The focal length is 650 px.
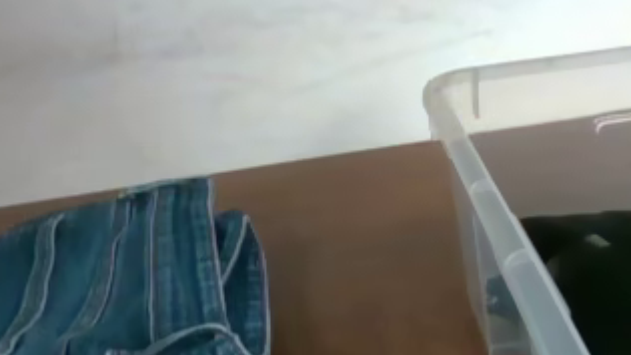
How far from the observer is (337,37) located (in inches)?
23.32

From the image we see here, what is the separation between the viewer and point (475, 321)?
0.38 metres

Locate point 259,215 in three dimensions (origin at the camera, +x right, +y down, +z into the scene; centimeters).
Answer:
(-4.5, 3.3, 54.4)

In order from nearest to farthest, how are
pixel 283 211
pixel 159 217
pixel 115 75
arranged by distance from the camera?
pixel 159 217, pixel 283 211, pixel 115 75

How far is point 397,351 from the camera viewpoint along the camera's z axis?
362 mm

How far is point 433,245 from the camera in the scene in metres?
0.46

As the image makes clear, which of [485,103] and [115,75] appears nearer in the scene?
[485,103]

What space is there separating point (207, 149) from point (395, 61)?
0.637 ft

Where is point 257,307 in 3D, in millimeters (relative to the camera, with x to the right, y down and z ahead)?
(-31, 70, 348)

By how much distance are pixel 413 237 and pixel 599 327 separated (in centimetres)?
21.3

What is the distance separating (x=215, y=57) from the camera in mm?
598

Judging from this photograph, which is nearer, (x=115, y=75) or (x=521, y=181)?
(x=521, y=181)

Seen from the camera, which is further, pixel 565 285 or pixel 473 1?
pixel 473 1

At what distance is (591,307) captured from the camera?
0.898ft

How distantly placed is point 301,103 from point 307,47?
5.1cm

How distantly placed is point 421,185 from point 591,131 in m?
0.20

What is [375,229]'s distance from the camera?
0.49 metres

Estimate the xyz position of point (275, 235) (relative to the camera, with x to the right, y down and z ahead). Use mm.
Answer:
(-30, 46, 511)

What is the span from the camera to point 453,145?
0.28m

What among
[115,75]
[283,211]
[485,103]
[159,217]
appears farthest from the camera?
[115,75]

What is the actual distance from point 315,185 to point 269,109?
0.09m

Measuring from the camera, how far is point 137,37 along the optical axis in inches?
23.32

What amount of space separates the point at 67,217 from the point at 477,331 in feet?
0.92
